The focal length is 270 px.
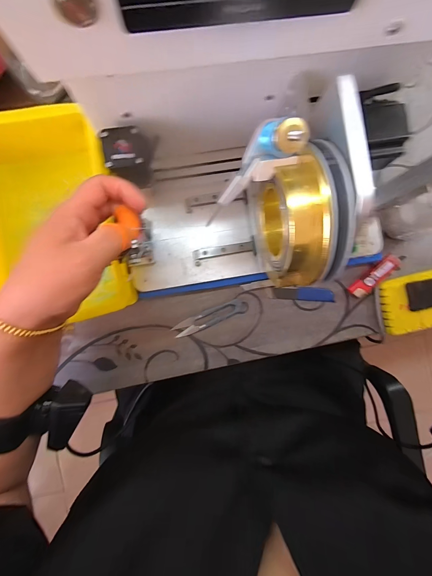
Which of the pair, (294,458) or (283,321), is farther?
(283,321)

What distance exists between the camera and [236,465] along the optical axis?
0.694ft

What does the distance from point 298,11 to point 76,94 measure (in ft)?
0.64

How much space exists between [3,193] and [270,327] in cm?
42.1

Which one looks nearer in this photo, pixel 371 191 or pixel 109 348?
pixel 371 191

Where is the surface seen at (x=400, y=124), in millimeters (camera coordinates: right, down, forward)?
(192, -171, 279)

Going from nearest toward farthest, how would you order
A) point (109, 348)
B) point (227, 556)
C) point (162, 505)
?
point (227, 556) → point (162, 505) → point (109, 348)

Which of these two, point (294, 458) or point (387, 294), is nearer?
point (294, 458)

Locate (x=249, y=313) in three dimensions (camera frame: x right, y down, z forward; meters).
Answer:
(0.048, 0.036, 0.388)

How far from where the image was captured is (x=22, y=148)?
0.40m

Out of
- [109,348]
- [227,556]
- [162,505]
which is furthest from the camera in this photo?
[109,348]

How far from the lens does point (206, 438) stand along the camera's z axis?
241 mm

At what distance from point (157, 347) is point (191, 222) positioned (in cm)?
18.4

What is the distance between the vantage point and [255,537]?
17.8cm

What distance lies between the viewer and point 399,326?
1.271ft

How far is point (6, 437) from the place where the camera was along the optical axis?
239 mm

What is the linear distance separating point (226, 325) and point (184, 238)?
5.43 inches

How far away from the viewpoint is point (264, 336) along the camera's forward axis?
15.35 inches

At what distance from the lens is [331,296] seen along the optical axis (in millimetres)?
382

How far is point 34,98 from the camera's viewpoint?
0.40 m

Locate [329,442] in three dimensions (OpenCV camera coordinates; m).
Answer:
(0.096, 0.130, 0.225)

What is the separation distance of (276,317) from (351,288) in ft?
0.38

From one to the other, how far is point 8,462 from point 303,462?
270mm
